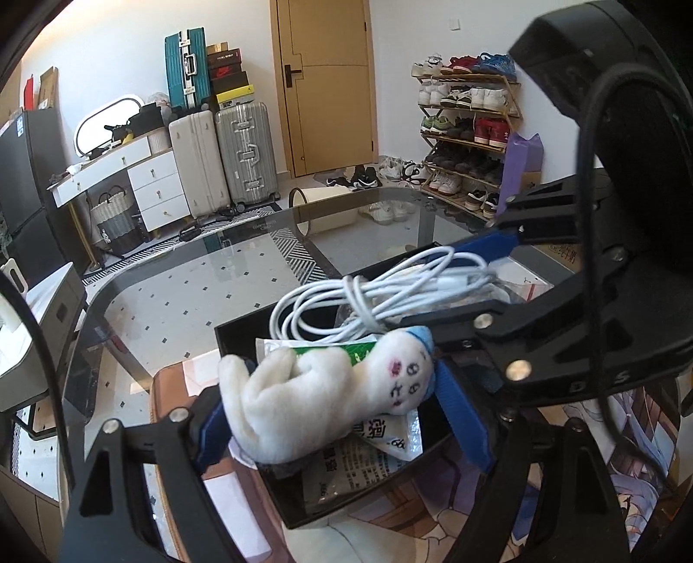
1. what is distance of the spot at pixel column 423, row 88 to the camera
Approx. 1.30 meters.
2. Say the depth of the white dresser near column 143, row 182.
Approx. 1.25 meters.
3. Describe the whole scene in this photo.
A black robotic gripper is in the foreground of a room, by a glass-topped table. Between its jaws are a white plush toy and a black open box holding a coiled white cable and some packets. Behind them are suitcases, a white desk with drawers, a closed door and a rack full of shoes.
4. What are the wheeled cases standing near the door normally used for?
They are used for carrying clothes and belongings when travelling.
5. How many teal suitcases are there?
One.
6. Estimate the camera's range to the black box near column 241, row 338.
Approx. 0.15 meters.
7. depth check: the spot at pixel column 217, row 115 vs the door near column 328, row 82, which is farther
The door near column 328, row 82.
